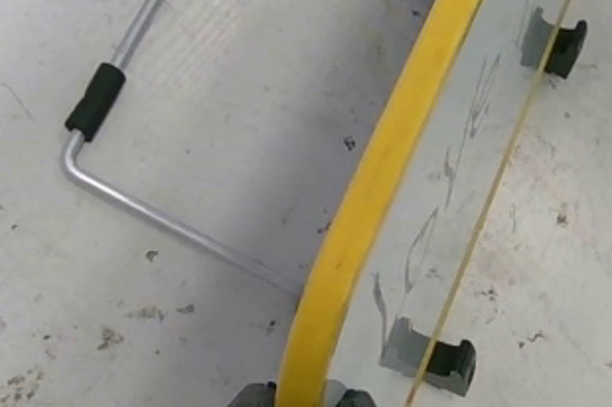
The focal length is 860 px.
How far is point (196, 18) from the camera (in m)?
0.317
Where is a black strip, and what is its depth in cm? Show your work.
Location: (107, 80)
Edge pixels: (78, 131), (116, 68)
Size in pixels = √((116 − 78)² + (131 − 68)²) = 74 px
Real size ≈ 2.6 cm
Distance from the camera = focal length × real size ÷ size in pixels = 860 × 2.6 ÷ 74 = 30.2 cm
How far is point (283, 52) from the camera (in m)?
0.330
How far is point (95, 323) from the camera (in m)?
0.286
